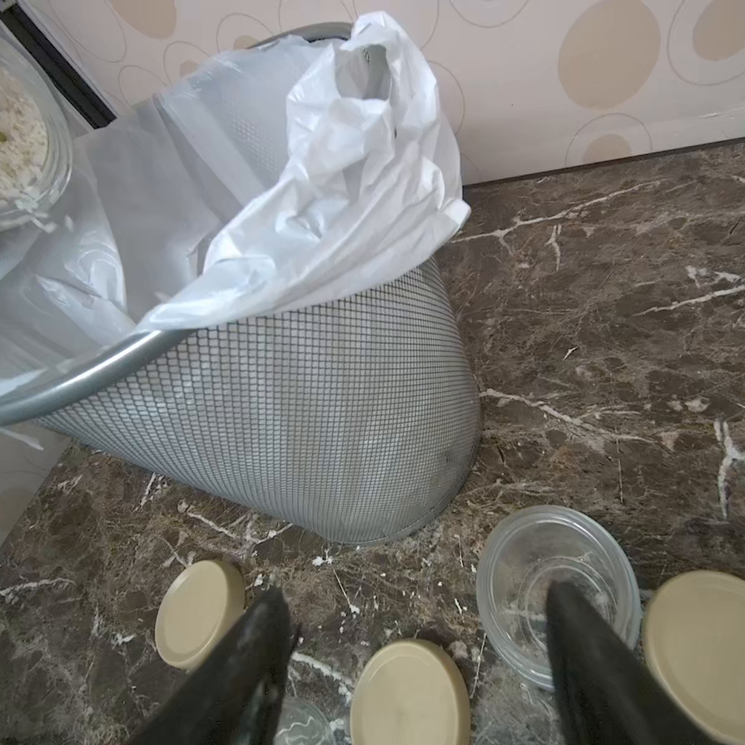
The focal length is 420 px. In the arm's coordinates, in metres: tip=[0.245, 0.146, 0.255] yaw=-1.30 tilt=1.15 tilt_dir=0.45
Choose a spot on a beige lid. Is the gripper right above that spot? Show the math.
Beige lid: pixel (409, 694)
Where the gripper would land: (533, 666)
Error right in the picture ≈ -0.097 m
Error up in the picture ≈ -0.009 m
Picture right, in the arm's axes = (cos(yaw), sin(yaw)) = (cos(-1.30), sin(-1.30)) = (0.267, -0.964)
Picture up, in the arm's axes = (-sin(yaw), cos(yaw)) = (0.964, 0.267)
Move = error right × picture right + error up × picture up = -0.097 × (0.267, -0.964) + (-0.009) × (0.964, 0.267) = (-0.035, 0.091) m
New position = tip + move = (0.245, 0.146) + (-0.035, 0.091) = (0.210, 0.237) m
Distance to move = √((-0.035)² + 0.091²) = 0.097 m
Lined up (within 0.02 m)? 0.097 ≥ 0.02, so no
